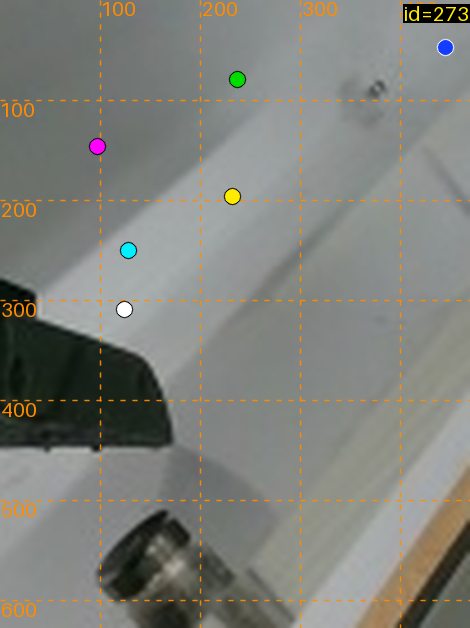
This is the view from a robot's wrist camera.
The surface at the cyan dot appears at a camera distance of 339 mm.
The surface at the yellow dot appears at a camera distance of 377 mm.
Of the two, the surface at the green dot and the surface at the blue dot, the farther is the surface at the blue dot.
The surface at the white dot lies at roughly 340 mm from the camera.
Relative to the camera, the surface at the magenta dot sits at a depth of 325 mm.
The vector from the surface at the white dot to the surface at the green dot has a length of 96 mm.
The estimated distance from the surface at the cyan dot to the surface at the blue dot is 213 mm.
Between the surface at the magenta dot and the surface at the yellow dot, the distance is 68 mm.
